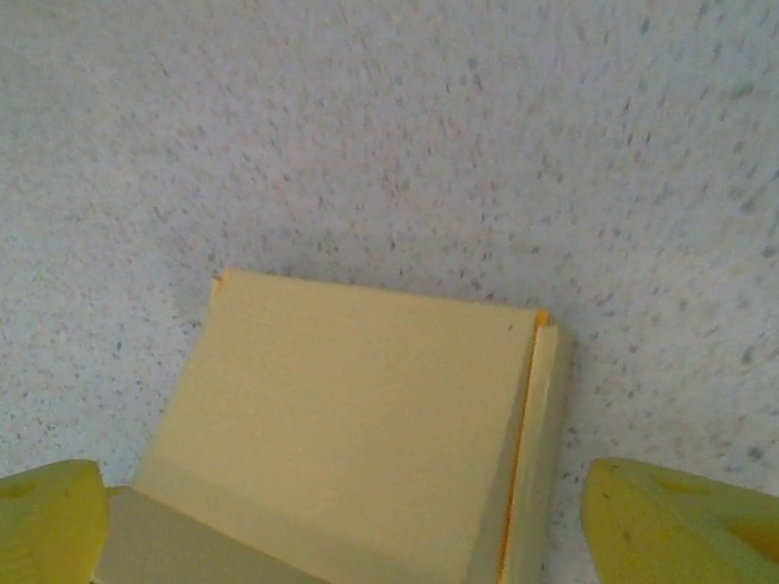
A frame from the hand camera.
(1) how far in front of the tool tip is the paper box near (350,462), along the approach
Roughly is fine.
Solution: 8 centimeters
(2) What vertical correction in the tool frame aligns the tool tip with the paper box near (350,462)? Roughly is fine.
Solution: 7 centimeters down
